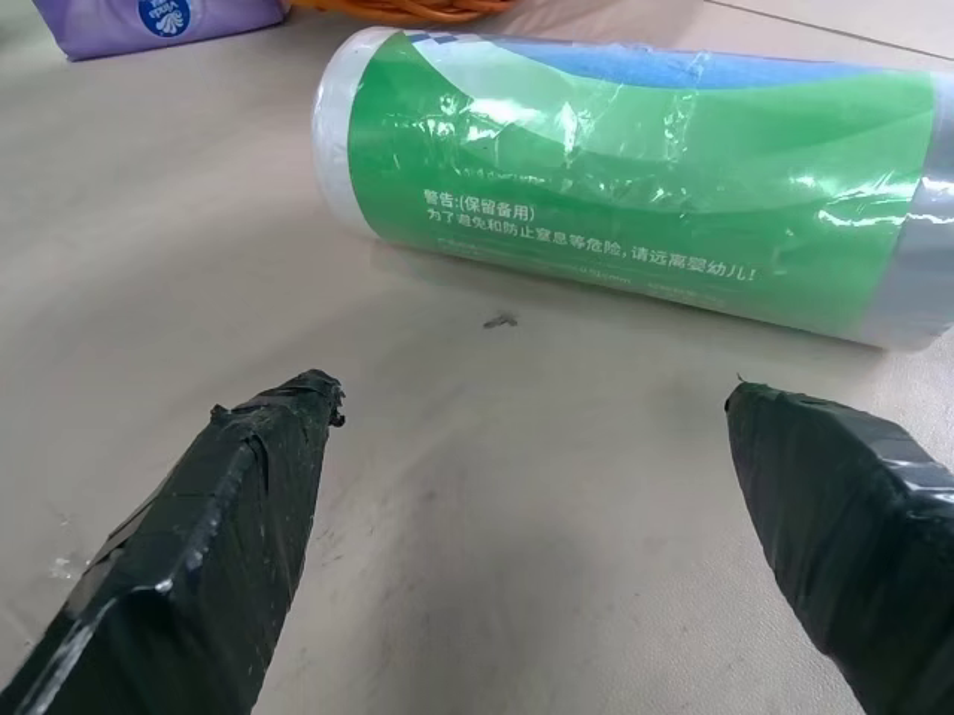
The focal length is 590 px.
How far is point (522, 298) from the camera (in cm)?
16.3
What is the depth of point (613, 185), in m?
0.129
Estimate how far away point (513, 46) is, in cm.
14.1
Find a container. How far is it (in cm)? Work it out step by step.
Position in the image: (634, 170)
Edge pixels: (627, 290), (647, 48)
Size in pixels = √((647 - 627)² + (290 - 48)²) = 243 px
Real size ≈ 5.5 cm
Depth = focal length × real size / size in pixels = 590 × 5.5 / 243 = 13.4 cm
